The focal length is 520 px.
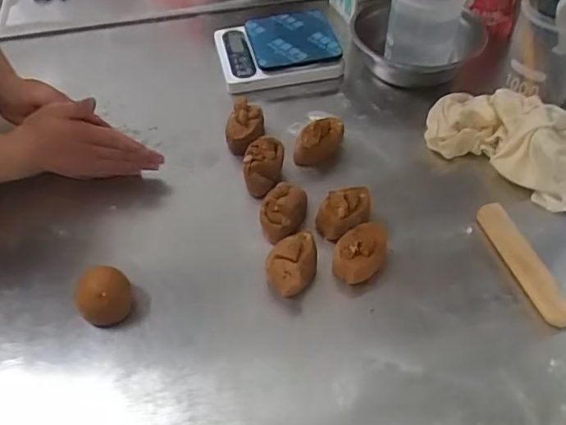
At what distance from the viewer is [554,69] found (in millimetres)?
657

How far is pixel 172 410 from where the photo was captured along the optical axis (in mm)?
463

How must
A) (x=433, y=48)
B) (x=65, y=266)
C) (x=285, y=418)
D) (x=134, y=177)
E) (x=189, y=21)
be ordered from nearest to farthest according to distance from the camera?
1. (x=285, y=418)
2. (x=65, y=266)
3. (x=134, y=177)
4. (x=433, y=48)
5. (x=189, y=21)

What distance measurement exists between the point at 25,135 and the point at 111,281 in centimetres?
21.7

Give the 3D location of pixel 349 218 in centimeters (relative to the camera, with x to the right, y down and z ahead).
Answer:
(7.1, 0.7, 55.3)

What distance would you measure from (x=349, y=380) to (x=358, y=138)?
33.9cm

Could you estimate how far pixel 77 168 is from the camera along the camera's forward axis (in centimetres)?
62.1

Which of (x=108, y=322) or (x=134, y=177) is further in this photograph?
(x=134, y=177)

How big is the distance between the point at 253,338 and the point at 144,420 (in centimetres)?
12.4

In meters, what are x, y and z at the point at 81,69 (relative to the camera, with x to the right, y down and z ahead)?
(-0.338, -0.240, 0.870)

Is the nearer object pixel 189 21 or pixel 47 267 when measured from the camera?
pixel 47 267

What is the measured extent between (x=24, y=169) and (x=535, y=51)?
0.64 m

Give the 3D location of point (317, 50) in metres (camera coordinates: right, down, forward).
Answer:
(0.049, -0.232, 0.742)

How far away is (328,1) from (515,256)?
549 millimetres

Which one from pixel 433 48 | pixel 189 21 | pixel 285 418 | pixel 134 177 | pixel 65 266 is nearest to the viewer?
pixel 285 418

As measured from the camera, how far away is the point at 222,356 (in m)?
0.50

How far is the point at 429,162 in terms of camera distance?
0.67 metres

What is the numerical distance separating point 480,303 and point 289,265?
7.72 inches

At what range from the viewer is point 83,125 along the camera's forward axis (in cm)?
59.0

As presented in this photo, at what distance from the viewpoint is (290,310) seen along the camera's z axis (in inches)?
21.18

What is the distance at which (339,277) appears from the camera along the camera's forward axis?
552 mm

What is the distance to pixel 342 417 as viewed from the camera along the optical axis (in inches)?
18.01
